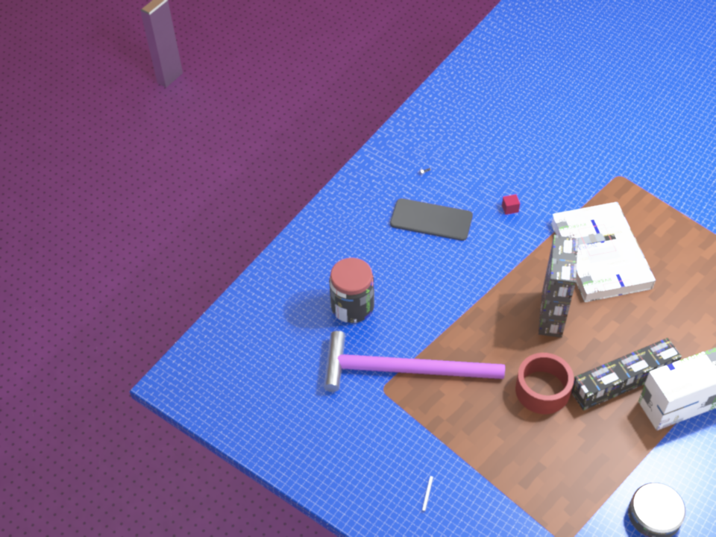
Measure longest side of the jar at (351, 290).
around 0.12 meters
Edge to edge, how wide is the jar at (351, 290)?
around 0.08 meters
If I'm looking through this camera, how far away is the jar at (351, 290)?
around 1.82 meters
